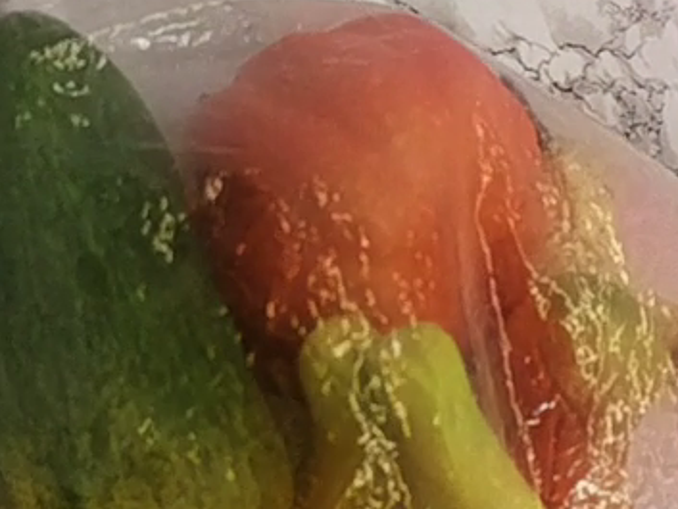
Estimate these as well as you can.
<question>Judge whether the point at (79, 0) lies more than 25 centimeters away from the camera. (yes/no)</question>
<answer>no</answer>
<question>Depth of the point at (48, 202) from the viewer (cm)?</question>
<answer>approx. 9.3 centimeters</answer>
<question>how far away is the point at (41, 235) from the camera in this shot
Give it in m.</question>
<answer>approx. 0.091 meters</answer>
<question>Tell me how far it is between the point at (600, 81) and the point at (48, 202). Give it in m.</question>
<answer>approx. 0.265 meters</answer>
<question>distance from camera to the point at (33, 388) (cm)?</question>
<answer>approx. 8.6 centimeters</answer>
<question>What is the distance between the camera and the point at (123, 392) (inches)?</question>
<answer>approx. 3.4 inches</answer>
